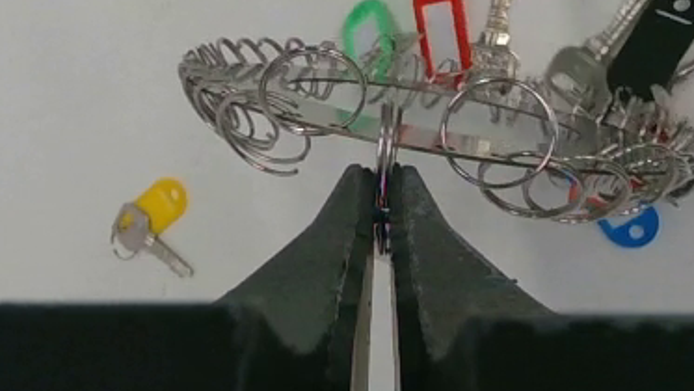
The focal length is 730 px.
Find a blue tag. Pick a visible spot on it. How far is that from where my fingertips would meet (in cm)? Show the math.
Where the fingertips would meet: pixel (388, 179), depth ≈ 14.9 cm
Blue tag: pixel (633, 233), depth ≈ 29.3 cm
Forward = object depth − fingertip depth = 29.3 − 14.9 = 14.4 cm
Right of the fingertips ≈ 9.9 cm
Down from the fingertips ≈ 3.9 cm
Total distance = √(forward² + right² + down²) = √(14.4² + 9.9² + 3.9²) = 17.9 cm
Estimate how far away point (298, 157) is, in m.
0.350
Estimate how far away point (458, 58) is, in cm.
31.3
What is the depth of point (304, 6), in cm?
33.9
